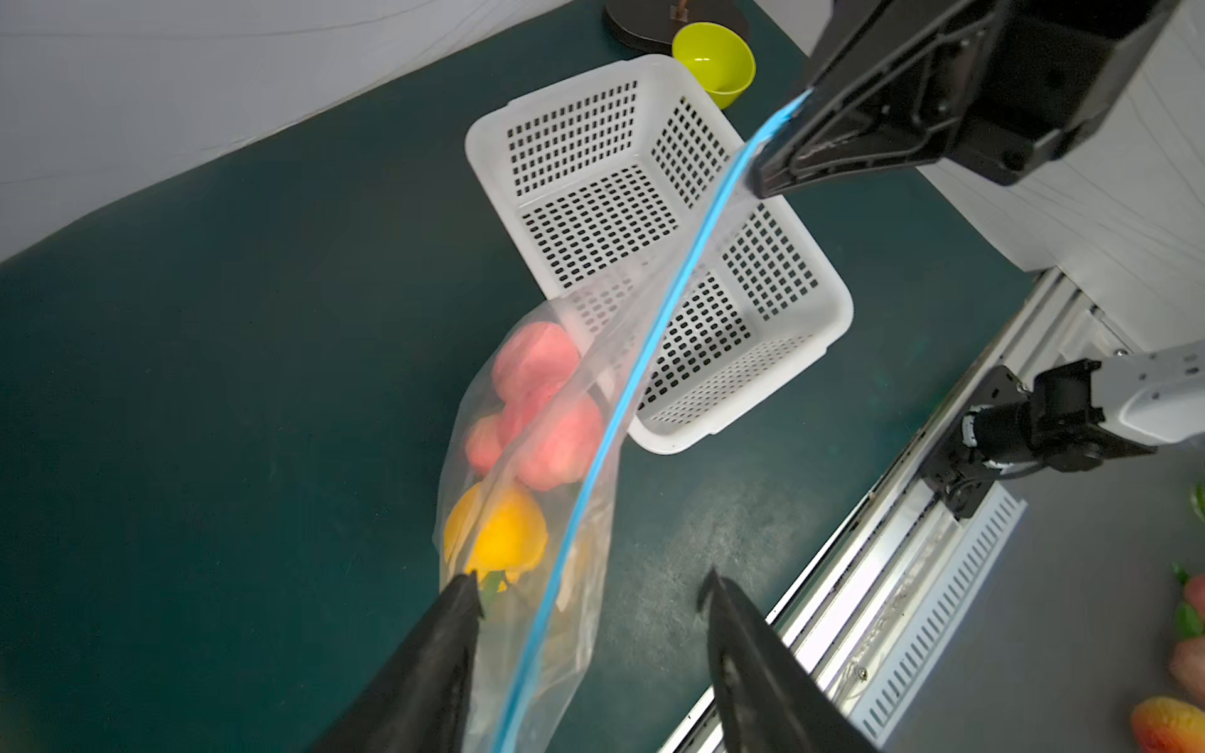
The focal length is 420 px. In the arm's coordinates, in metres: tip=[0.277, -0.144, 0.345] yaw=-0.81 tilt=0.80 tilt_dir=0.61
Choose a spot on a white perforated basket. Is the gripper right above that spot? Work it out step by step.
White perforated basket: pixel (842, 312)
Going straight down, the gripper lands at: (545, 536)
Offset right in the picture ≈ 0.272 m
Offset up in the picture ≈ 0.190 m
Picture right, in the arm's axes = (cos(yaw), sin(yaw)) = (cos(-0.81), sin(-0.81)) = (0.689, -0.724)
Picture up, in the arm's axes = (-sin(yaw), cos(yaw)) = (0.724, 0.689)
Move = offset right × picture right + offset up × picture up = 0.272 × (0.689, -0.724) + 0.190 × (0.724, 0.689) = (0.325, -0.066) m
Goal = tip + move = (0.277, -0.144) + (0.325, -0.066) = (0.602, -0.210) m
Length of the move = √(0.325² + (-0.066)²) = 0.332 m
Lined up (within 0.02 m)? 0.332 ≥ 0.02, so no
